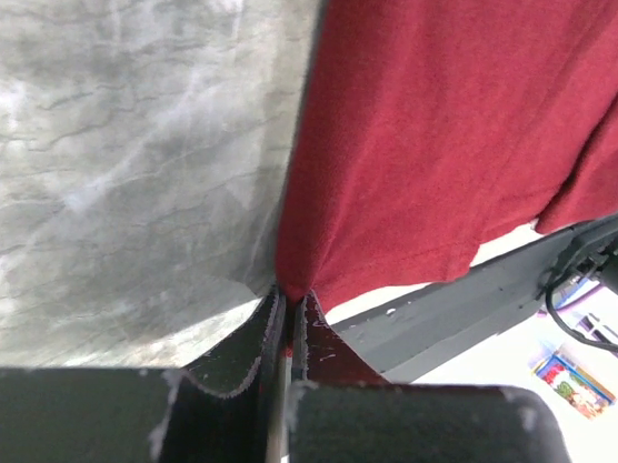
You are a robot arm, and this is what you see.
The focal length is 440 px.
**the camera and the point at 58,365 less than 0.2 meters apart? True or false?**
true

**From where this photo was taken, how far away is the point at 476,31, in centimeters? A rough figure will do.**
13 centimeters

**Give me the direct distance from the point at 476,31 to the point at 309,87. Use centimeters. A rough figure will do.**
6 centimeters

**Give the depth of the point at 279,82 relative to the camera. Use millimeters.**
103 millimeters

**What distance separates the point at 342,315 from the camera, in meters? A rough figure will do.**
0.20 meters

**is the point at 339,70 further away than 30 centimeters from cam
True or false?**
false

